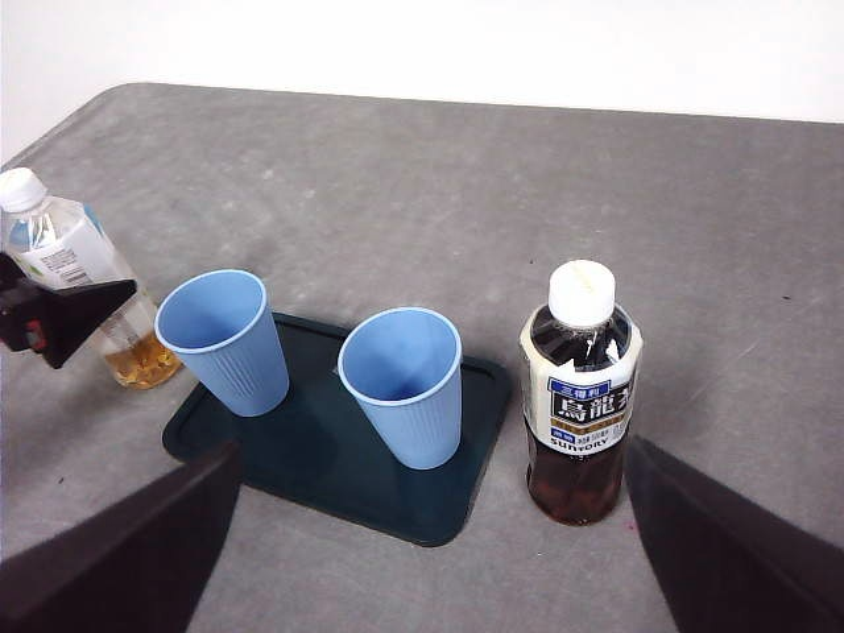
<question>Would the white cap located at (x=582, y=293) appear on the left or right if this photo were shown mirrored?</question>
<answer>left</answer>
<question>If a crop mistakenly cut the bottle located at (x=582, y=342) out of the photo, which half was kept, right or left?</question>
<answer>left</answer>
